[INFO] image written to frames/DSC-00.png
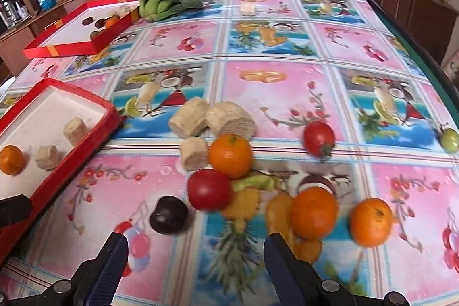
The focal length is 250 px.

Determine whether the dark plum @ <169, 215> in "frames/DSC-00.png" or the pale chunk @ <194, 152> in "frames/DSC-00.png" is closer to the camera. the dark plum
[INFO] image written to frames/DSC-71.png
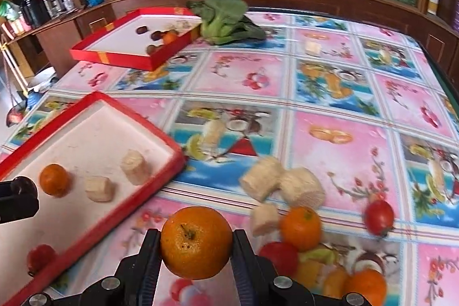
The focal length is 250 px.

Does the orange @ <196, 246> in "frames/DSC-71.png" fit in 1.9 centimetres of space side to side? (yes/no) no
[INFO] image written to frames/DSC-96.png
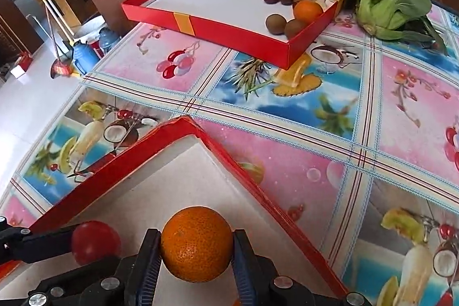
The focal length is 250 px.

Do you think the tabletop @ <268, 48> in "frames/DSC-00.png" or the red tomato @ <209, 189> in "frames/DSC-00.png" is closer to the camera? the red tomato
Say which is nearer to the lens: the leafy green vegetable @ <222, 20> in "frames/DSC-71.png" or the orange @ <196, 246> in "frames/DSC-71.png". the orange
